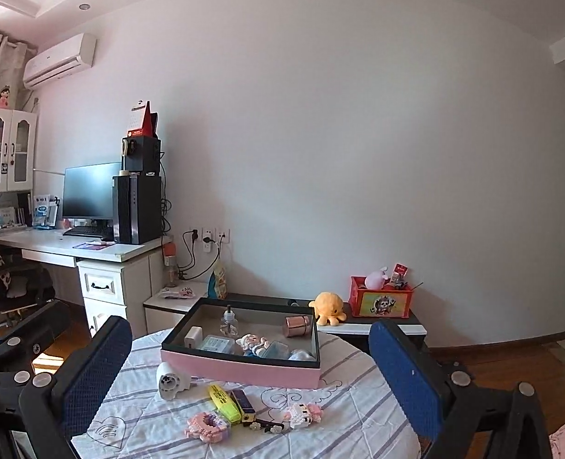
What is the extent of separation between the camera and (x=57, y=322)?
10.5 centimetres

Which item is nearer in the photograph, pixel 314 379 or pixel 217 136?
pixel 314 379

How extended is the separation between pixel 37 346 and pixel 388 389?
0.499 m

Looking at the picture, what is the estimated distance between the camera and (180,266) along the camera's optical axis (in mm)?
1637

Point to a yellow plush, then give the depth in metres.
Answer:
(326, 306), 1.329 metres

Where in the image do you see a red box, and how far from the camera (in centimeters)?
[381,301], 138.8 centimeters

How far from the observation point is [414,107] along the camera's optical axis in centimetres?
146.7

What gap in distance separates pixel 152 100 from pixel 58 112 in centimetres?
97.1

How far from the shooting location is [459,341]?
159.7 cm

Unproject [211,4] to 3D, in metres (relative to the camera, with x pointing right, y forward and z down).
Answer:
(-0.422, 1.458, -1.553)

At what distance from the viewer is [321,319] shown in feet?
4.350

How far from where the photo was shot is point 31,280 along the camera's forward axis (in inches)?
47.61

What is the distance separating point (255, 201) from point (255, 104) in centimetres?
57.1

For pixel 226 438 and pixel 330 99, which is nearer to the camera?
pixel 226 438

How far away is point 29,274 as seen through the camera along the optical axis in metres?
1.201

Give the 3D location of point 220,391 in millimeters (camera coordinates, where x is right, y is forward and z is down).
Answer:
(-91, 384, 252)

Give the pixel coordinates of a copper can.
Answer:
[299,325]

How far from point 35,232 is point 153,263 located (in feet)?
3.591

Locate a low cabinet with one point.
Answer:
(369,322)

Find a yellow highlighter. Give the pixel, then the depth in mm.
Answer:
[225,403], 349 mm

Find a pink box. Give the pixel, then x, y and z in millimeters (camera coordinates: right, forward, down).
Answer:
(240, 368), at (-65, 426, 229)

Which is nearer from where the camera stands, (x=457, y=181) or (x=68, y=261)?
(x=68, y=261)

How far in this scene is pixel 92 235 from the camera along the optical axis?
143.6cm
